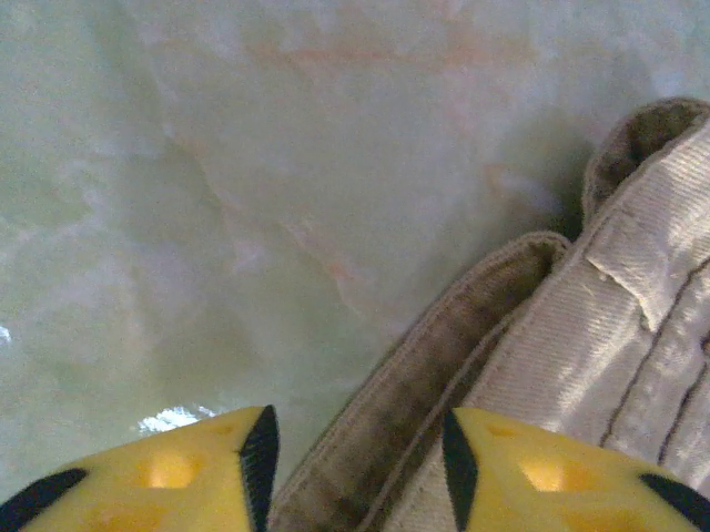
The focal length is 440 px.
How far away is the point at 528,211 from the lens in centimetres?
12.8

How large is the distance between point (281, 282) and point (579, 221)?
0.098 metres

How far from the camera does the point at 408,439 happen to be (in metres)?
0.125

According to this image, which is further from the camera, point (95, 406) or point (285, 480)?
point (285, 480)

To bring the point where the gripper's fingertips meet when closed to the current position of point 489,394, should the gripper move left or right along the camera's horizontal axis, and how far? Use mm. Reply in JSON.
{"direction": "right", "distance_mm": 31}

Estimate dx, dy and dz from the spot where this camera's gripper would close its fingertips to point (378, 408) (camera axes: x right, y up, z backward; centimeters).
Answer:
(0.6, -1.0, -2.7)

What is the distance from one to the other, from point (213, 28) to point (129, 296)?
56mm

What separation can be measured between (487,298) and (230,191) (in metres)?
0.075

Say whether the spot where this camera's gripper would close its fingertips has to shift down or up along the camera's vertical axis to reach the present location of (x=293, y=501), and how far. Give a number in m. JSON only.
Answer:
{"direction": "down", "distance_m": 0.035}

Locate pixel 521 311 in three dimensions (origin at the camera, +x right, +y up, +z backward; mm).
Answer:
(42, -12, -110)

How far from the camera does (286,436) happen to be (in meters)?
0.114

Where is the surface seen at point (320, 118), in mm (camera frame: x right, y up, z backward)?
(-8, 33, -96)

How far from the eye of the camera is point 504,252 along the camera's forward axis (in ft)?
0.395

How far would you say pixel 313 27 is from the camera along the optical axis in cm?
9.1

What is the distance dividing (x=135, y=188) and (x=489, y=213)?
8.9 cm

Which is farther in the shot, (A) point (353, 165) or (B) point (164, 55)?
(A) point (353, 165)

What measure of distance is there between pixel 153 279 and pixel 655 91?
0.158 meters

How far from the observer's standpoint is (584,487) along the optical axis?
0.065 m

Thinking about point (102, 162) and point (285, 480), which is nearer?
point (102, 162)

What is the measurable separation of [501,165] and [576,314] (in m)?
0.044

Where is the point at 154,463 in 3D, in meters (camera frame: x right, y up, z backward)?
(-0.033, -0.032, -0.070)

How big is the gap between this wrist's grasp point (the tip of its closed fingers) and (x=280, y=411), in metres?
0.027

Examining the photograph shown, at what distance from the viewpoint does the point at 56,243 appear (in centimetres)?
8.2

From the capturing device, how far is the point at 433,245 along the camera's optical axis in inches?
4.62

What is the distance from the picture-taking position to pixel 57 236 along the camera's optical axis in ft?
0.267
